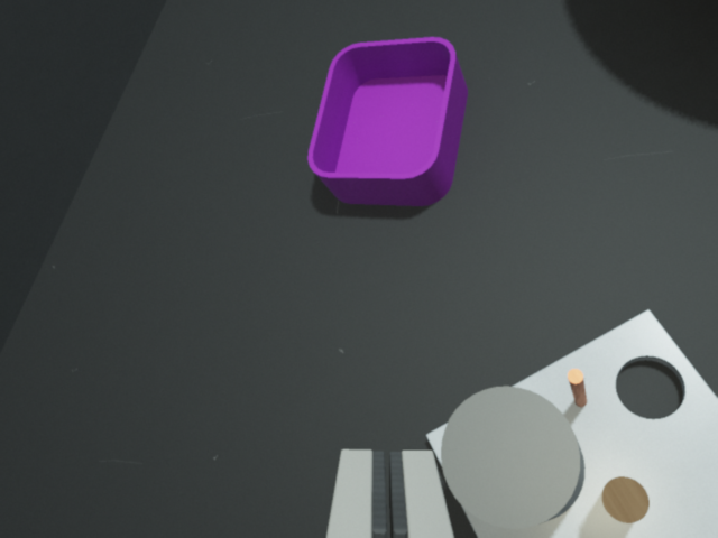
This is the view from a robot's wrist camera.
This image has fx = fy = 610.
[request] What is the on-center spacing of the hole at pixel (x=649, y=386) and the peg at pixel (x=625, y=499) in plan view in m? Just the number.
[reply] 0.050
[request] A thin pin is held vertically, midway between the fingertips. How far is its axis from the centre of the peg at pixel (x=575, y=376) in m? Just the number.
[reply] 0.053
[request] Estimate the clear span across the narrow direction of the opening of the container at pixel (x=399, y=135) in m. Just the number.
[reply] 0.072
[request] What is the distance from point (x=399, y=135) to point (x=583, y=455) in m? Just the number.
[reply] 0.209
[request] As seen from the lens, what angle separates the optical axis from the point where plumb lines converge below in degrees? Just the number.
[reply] 29
